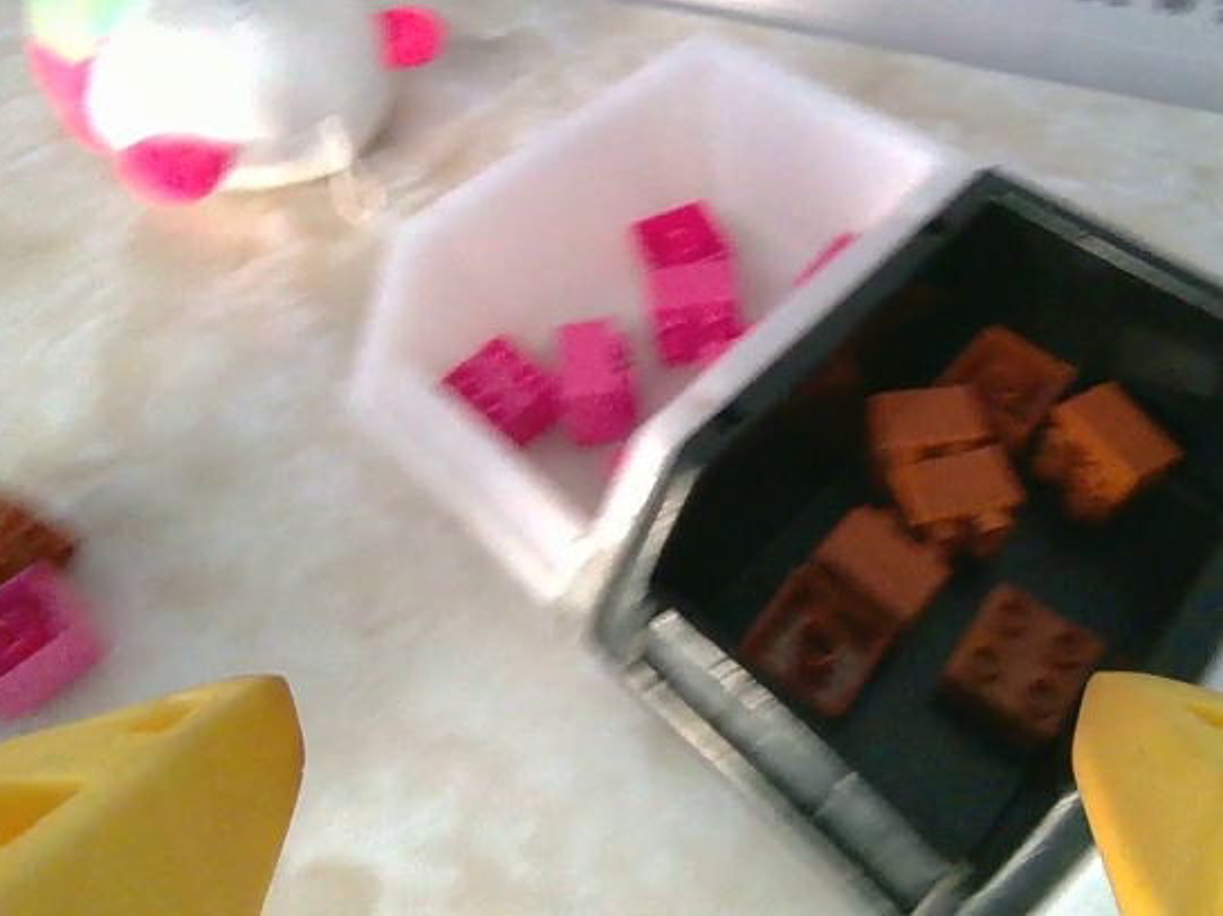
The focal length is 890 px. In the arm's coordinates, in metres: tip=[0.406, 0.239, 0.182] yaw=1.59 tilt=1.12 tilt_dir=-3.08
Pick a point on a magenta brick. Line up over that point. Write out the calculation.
Magenta brick: at (34, 640)
Spot straight below the gripper: below the picture
Error right in the picture ≈ -0.210 m
Error up in the picture ≈ 0.074 m
Picture right, in the arm's axes = (cos(yaw), sin(yaw)) = (cos(1.59), sin(1.59)) = (-0.019, 1.000)
Picture up, in the arm's axes = (-sin(yaw), cos(yaw)) = (-1.000, -0.019)
Move = error right * picture right + error up * picture up = -0.210 * (-0.019, 1.000) + 0.074 * (-1.000, -0.019) = (-0.070, -0.211) m
Target = tip + move = (0.406, 0.239) + (-0.070, -0.211) = (0.336, 0.028) m
Distance to move = sqrt((-0.070)^2 + (-0.211)^2) = 0.222 m
Lined up before moving (within 0.02 m)? 0.222 >= 0.02, so no
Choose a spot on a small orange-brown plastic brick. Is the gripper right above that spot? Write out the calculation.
Small orange-brown plastic brick: at (1022, 667)
Spot straight below the gripper: below the picture
Error right in the picture ≈ 0.079 m
Error up in the picture ≈ 0.057 m
Picture right, in the arm's axes = (cos(yaw), sin(yaw)) = (cos(1.59), sin(1.59)) = (-0.019, 1.000)
Picture up, in the arm's axes = (-sin(yaw), cos(yaw)) = (-1.000, -0.019)
Move = error right * picture right + error up * picture up = 0.079 * (-0.019, 1.000) + 0.057 * (-1.000, -0.019) = (-0.059, 0.078) m
Target = tip + move = (0.406, 0.239) + (-0.059, 0.078) = (0.347, 0.317) m
Distance to move = sqrt((-0.059)^2 + 0.078^2) = 0.098 m
Lined up (within 0.02 m)? 0.098 >= 0.02, so no
